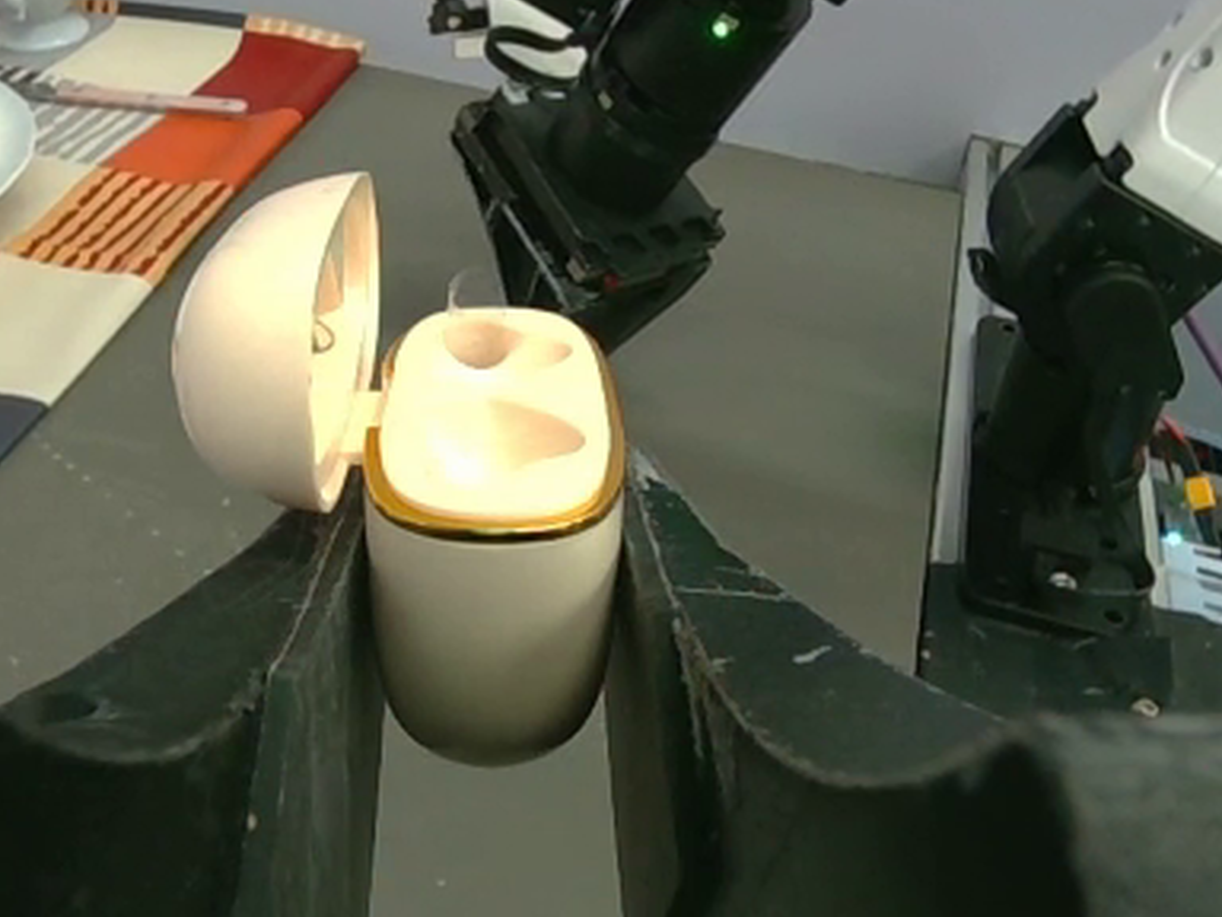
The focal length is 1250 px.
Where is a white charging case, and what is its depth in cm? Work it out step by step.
Position in the image: (488, 447)
Endpoints: (253, 207), (603, 673)
Apparent span = sqrt((603 - 253)^2 + (673 - 207)^2) = 583 px
Real span: about 5.2 cm
Depth = focal length * real span / apparent span = 1250 * 5.2 / 583 = 11.1 cm
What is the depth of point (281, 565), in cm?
10.5
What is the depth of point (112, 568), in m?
0.465
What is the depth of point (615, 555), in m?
0.109
